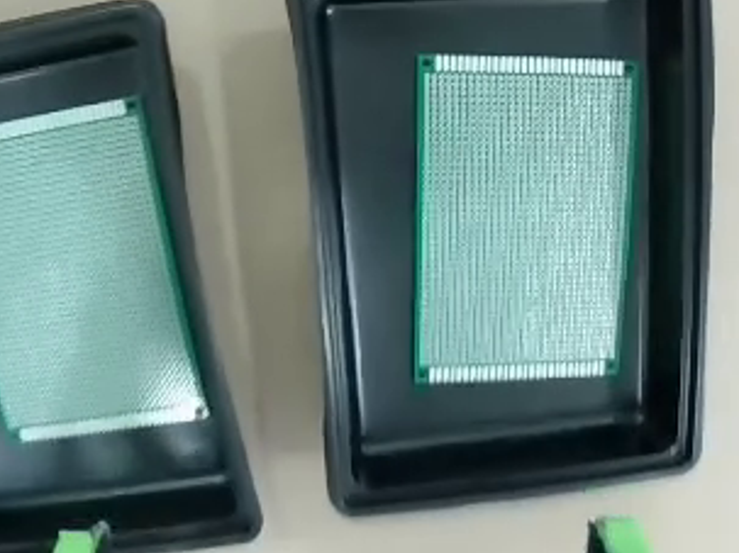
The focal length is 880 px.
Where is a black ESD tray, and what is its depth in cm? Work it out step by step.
Position in the image: (403, 442)
Edges: (314, 236), (708, 202)
Size in pixels = sqrt((708 - 314)^2 + (236 - 202)^2) = 395 px
Actual size ≈ 13.5 cm
Distance from the camera = focal length * actual size / size in pixels = 880 * 13.5 / 395 = 30.1 cm
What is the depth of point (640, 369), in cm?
32.7
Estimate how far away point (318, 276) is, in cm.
28.6
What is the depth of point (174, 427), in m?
0.321
